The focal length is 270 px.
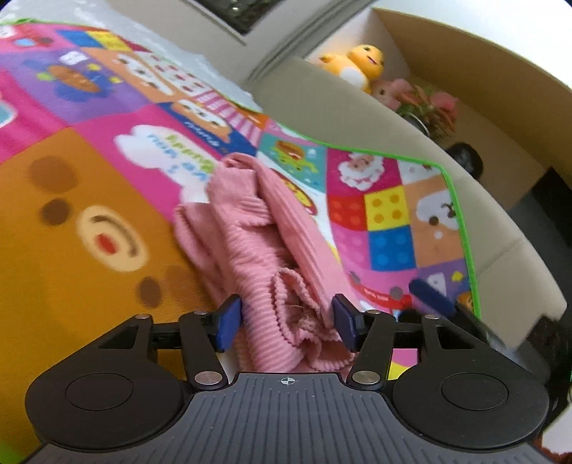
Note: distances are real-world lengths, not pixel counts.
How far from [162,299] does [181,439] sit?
0.117m

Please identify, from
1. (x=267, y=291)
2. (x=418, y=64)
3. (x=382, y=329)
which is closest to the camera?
(x=382, y=329)

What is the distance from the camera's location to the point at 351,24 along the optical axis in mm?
1060

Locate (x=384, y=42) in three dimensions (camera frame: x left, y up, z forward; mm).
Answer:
(-570, 1118, 1157)

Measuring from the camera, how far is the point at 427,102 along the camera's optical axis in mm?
742

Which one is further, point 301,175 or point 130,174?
point 301,175

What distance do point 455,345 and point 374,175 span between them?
22.88 inches

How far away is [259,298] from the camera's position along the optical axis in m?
0.127

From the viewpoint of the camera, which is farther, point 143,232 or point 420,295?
point 420,295

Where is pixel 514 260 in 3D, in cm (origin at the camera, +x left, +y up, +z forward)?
(-43.1, -4.6, 36.2)

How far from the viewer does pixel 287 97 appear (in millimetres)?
970

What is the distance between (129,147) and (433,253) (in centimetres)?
51.2

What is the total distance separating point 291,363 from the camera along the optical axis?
0.121 m

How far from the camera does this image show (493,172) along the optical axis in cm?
85.1

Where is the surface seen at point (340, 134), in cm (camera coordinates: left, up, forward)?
(-15.9, 29.7, 72.7)

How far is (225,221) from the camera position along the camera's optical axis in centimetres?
14.5

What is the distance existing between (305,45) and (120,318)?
2.108 m

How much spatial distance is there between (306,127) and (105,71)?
0.663m

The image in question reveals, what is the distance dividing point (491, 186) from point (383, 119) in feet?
2.034

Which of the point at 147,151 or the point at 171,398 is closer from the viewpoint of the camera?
the point at 171,398

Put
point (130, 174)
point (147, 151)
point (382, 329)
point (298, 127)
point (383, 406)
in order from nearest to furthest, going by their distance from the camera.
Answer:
point (383, 406) < point (382, 329) < point (130, 174) < point (147, 151) < point (298, 127)

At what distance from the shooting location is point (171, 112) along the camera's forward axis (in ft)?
1.118

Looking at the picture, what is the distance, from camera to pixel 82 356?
0.056 m
